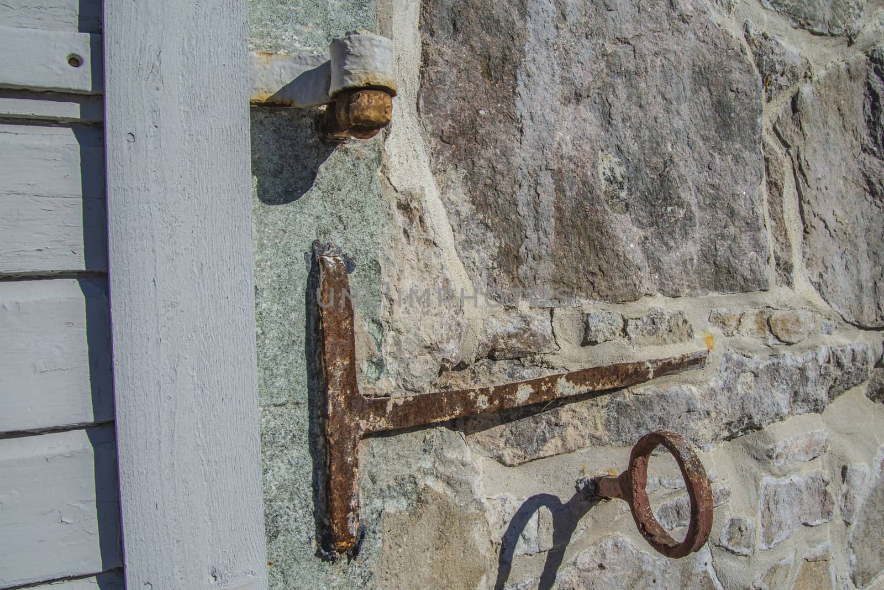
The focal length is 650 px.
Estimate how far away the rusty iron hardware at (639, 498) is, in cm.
86.8
